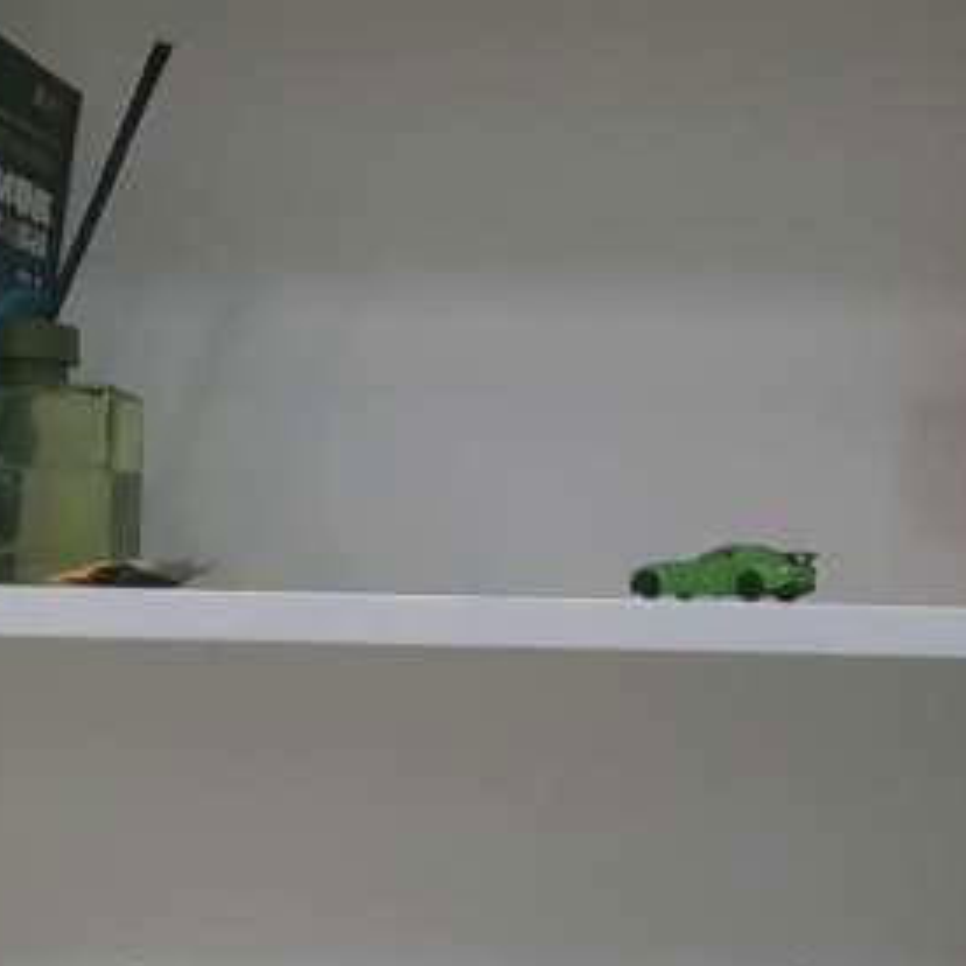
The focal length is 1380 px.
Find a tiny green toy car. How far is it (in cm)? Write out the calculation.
Pixel: (750, 568)
Endpoints: (635, 572), (813, 572)
Size in the image = 813 − 635 = 178 px
Actual size ≈ 7.8 cm
Distance from the camera = focal length × actual size / size in the image = 1380 × 7.8 / 178 = 60.5 cm
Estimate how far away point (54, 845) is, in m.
0.75
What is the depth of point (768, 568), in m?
0.58
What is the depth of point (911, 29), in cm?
71.6
